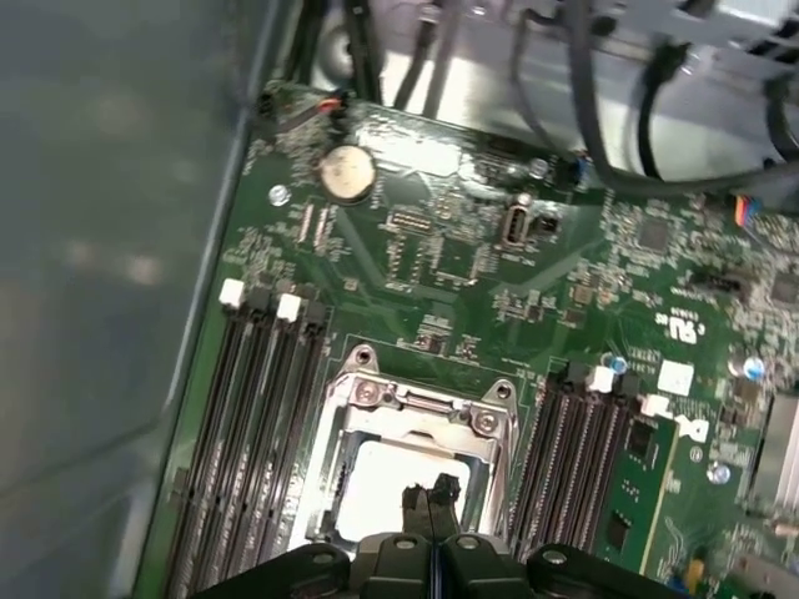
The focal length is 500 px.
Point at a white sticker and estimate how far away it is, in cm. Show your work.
Position in the image: (676, 379)
Endpoints: (659, 374), (692, 381)
Size in pixels = √((692 - 659)² + (381 - 374)²) = 34 px
Real size ≈ 1.4 cm
Depth = focal length × real size / size in pixels = 500 × 1.4 / 34 = 20.6 cm
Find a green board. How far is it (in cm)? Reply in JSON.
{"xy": [408, 267], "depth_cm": 19.3}
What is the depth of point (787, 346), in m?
0.20
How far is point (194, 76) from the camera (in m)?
0.14
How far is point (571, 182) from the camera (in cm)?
19.5
